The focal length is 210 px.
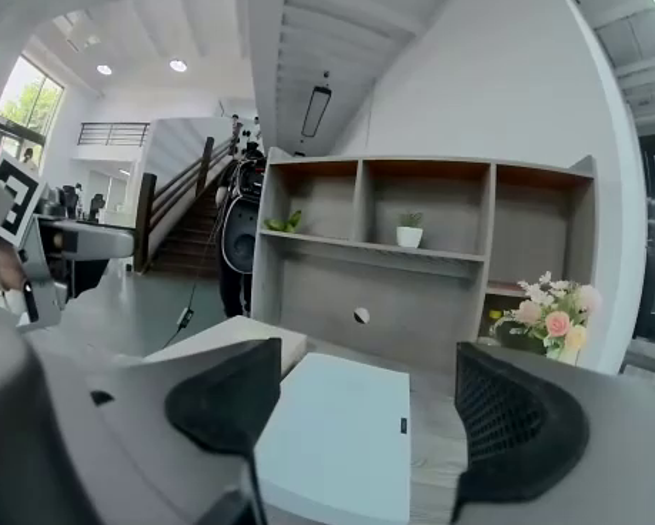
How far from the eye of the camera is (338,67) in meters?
1.820

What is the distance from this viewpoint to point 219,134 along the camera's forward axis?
455.7 centimetres

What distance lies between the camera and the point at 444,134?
89.1 centimetres

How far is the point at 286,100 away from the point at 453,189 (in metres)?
3.091

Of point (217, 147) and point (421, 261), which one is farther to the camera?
point (217, 147)

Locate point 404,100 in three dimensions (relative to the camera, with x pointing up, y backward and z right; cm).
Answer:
(123.6, -129.4, 54.7)

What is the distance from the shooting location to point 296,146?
4.072 metres

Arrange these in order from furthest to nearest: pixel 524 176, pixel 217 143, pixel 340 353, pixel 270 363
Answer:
1. pixel 217 143
2. pixel 340 353
3. pixel 524 176
4. pixel 270 363

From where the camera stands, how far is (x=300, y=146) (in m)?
4.034

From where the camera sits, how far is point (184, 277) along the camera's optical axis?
9.215 ft

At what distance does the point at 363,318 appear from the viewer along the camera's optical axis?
0.651 meters

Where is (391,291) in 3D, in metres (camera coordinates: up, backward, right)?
(-0.087, -0.601, 0.183)

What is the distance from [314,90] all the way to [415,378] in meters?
2.521

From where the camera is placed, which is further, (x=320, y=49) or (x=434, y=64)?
(x=320, y=49)

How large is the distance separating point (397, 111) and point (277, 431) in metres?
1.933

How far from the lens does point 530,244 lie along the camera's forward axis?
1.327ft

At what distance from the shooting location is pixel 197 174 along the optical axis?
4.021 meters

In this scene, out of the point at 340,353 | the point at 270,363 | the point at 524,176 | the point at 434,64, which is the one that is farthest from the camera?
the point at 434,64

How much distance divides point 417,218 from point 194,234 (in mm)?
3895

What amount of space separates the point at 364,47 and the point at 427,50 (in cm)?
83.4

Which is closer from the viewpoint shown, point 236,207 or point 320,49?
point 236,207

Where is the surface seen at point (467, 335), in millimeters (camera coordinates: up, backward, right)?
(-185, -435, 325)

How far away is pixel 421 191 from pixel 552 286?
0.405 metres
